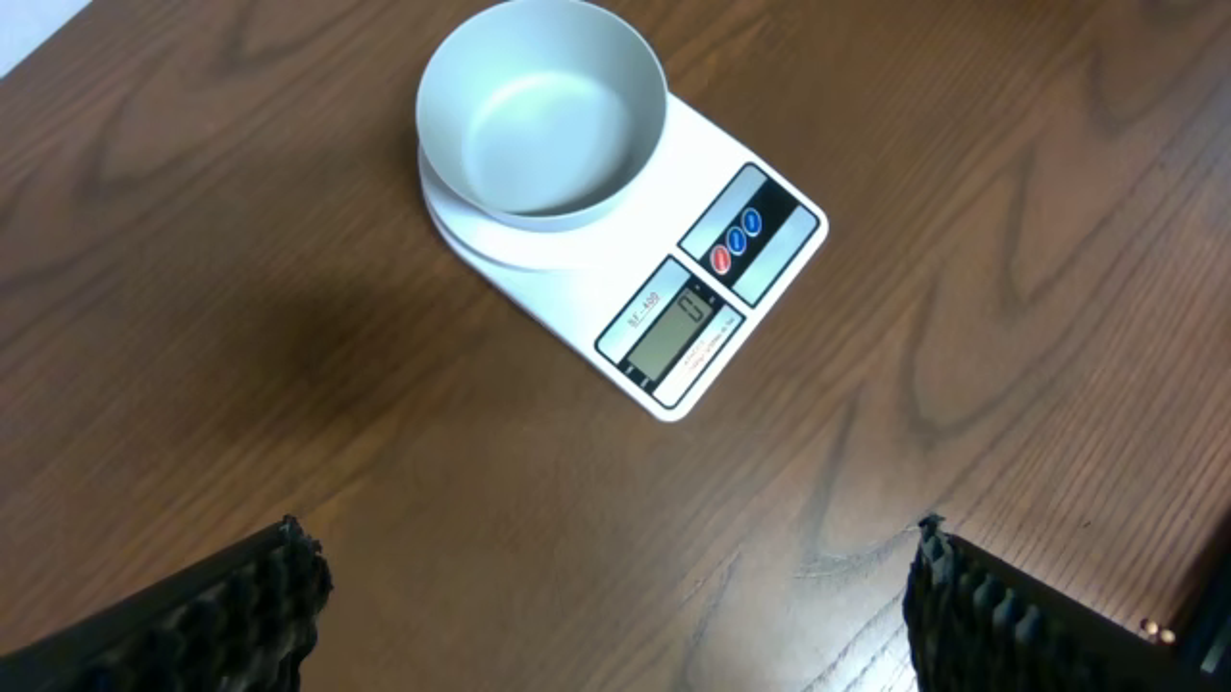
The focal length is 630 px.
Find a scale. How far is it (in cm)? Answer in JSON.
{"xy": [651, 285], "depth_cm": 34.2}
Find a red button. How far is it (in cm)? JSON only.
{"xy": [720, 256], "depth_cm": 34.9}
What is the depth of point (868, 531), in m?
0.34
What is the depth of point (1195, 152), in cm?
38.5
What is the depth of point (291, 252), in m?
0.37
